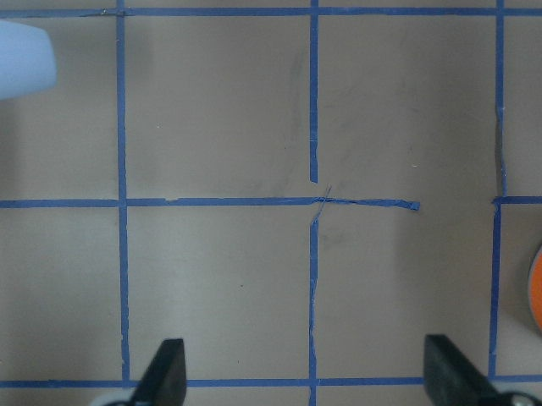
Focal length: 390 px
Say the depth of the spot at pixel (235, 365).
Approx. 20.1 inches

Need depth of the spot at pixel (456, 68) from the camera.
Approx. 19.5 inches

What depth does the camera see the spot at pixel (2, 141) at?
Approx. 19.5 inches

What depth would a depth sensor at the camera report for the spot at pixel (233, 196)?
Approx. 19.7 inches

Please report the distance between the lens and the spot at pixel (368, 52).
Approx. 19.4 inches

